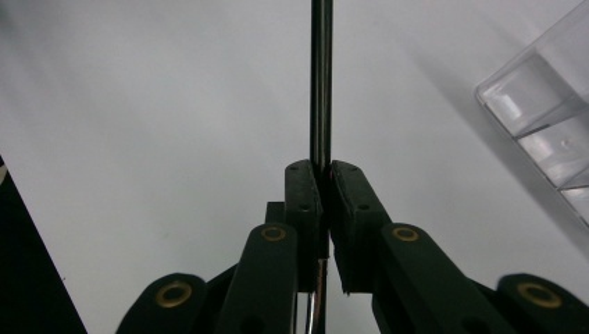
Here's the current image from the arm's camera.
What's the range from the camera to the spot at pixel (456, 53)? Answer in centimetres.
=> ~21.8 centimetres
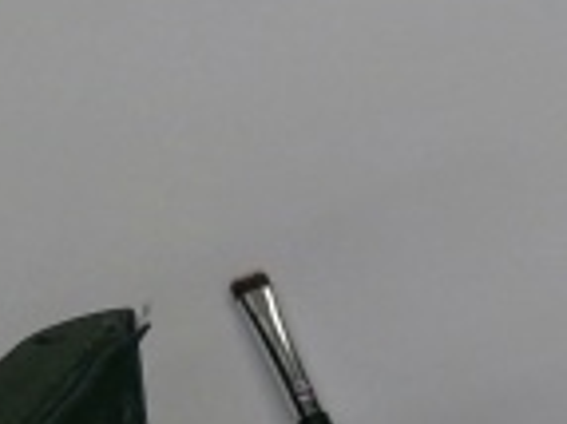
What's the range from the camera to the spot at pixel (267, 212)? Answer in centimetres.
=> ~24.7 centimetres
